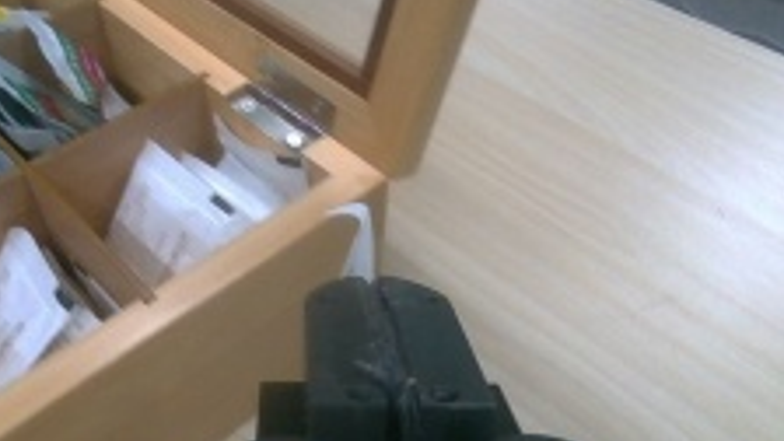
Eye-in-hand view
From the image, the width of the metal hinge at pixel (x=271, y=103) is estimated at 1.9 centimeters.
In camera coordinates, the metal hinge at pixel (x=271, y=103) has a depth of 25.6 centimeters.
